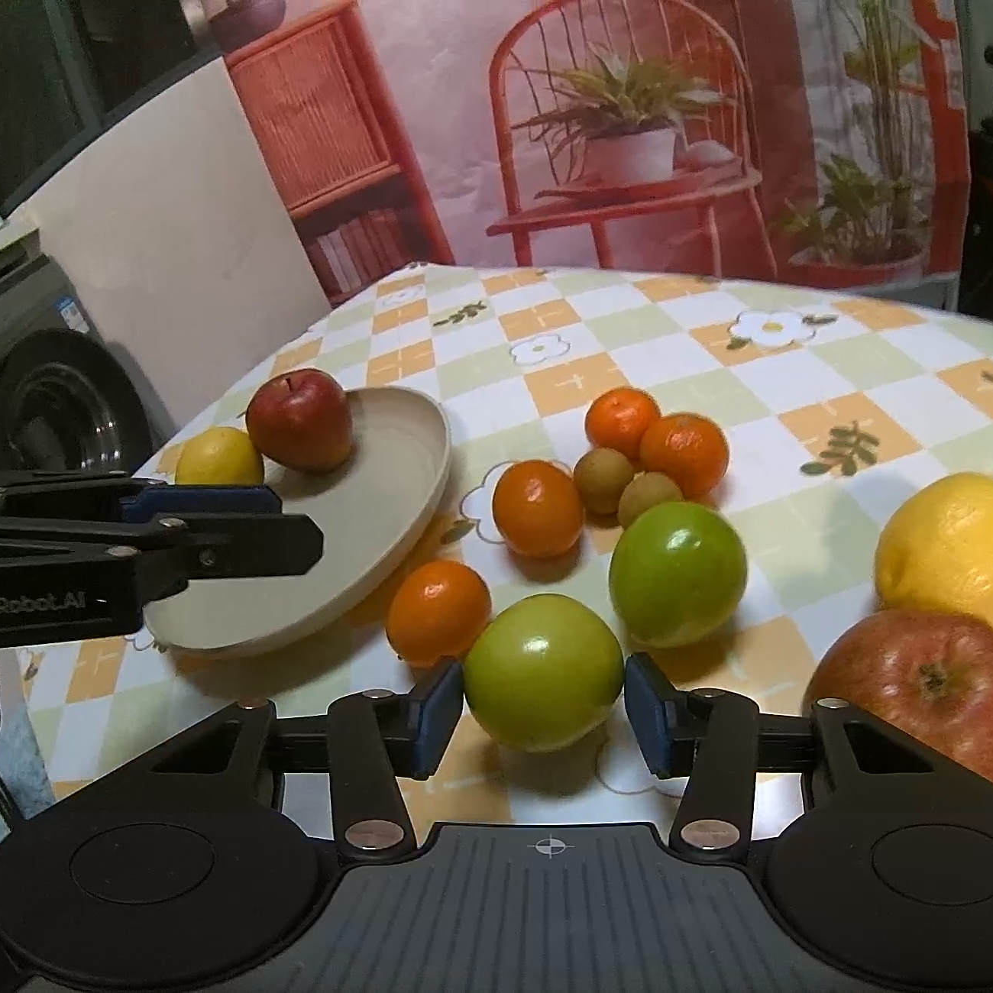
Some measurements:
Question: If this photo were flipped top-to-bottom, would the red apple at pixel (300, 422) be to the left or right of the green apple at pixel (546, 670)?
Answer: left

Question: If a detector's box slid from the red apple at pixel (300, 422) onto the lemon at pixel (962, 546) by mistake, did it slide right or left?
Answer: right

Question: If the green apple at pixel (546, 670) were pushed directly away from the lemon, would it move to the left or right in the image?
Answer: left

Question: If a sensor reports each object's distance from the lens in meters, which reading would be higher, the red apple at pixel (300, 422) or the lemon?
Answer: the red apple

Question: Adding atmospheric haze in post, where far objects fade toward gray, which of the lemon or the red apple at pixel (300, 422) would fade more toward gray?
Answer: the red apple

